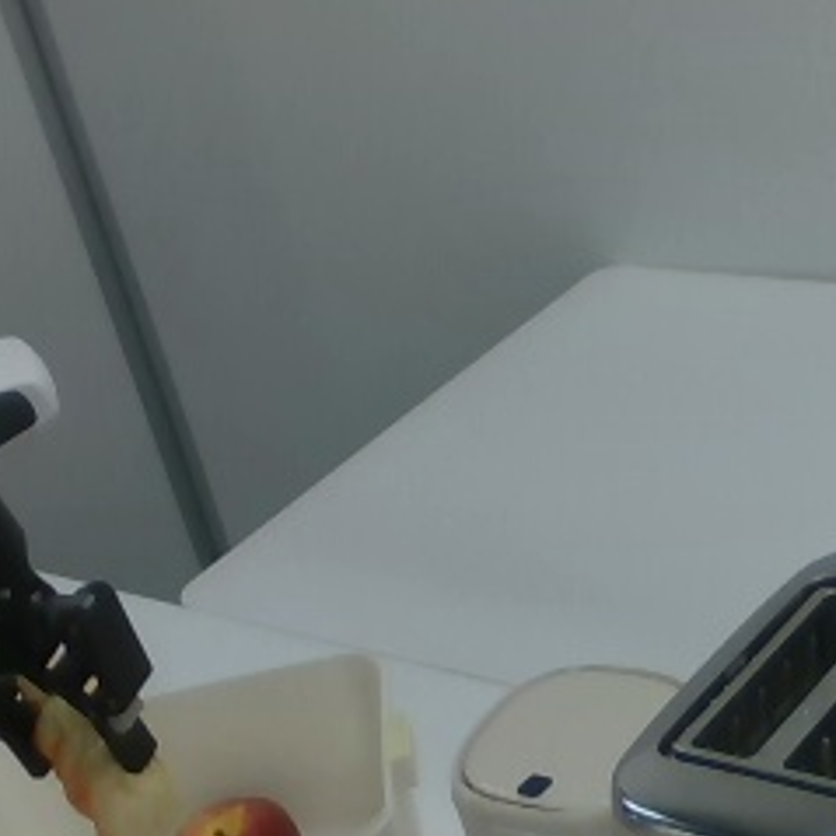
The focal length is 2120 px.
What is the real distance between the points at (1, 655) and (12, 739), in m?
0.077
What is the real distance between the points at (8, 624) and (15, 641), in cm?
1.0
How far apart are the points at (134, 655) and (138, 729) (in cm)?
4.5
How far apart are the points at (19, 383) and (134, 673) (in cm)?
15.3
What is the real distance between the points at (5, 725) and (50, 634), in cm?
7.7
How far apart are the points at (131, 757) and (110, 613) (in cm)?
8.6
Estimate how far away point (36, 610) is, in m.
0.988
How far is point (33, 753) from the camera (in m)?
1.077
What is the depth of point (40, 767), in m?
1.080
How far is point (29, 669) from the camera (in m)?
1.006
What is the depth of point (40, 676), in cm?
100.7
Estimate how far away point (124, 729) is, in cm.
103.2
